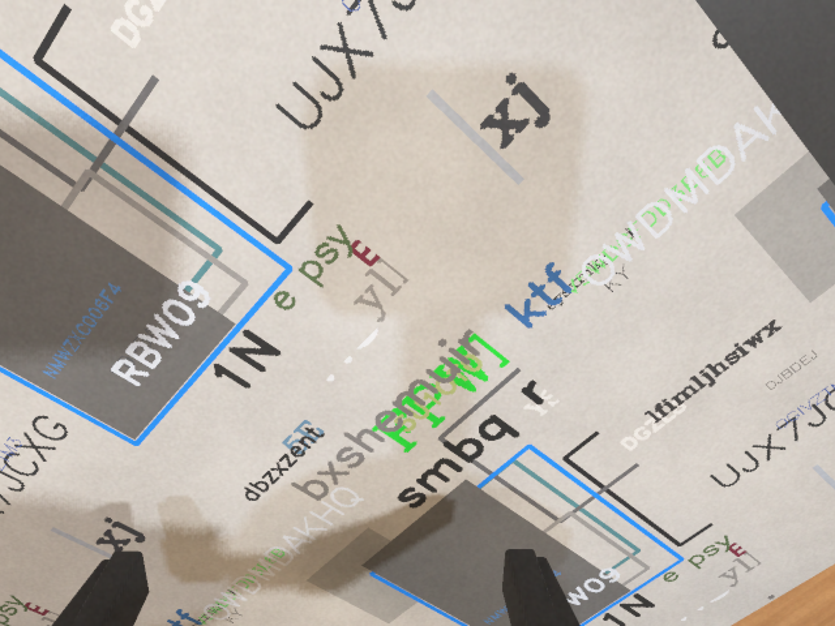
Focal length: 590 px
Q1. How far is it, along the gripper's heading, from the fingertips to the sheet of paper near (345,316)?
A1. 0.017 m

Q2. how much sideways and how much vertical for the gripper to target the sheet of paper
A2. right by 0.004 m, up by 0.042 m

